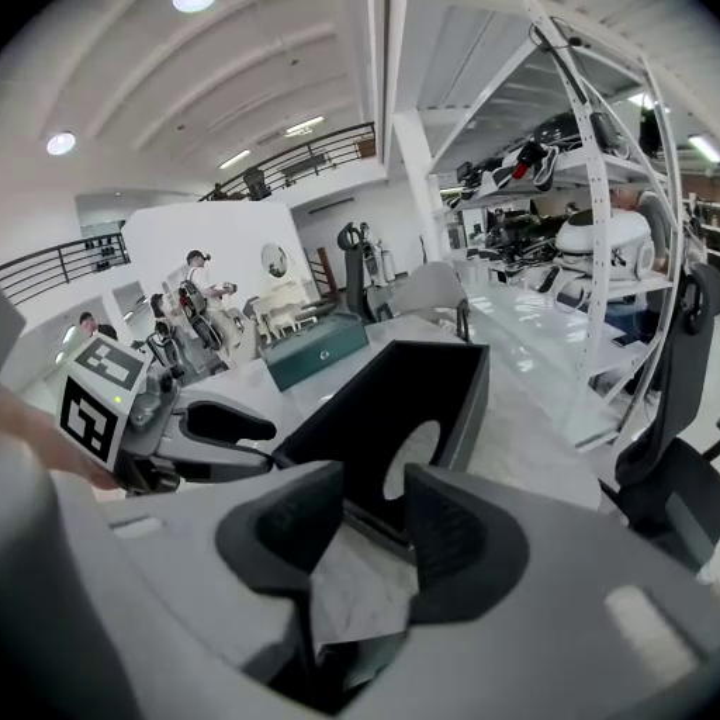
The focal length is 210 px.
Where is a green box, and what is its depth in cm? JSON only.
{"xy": [298, 356], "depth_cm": 44.5}
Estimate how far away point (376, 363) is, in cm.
25.8
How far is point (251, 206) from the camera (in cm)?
266.0
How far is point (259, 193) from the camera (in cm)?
372.8
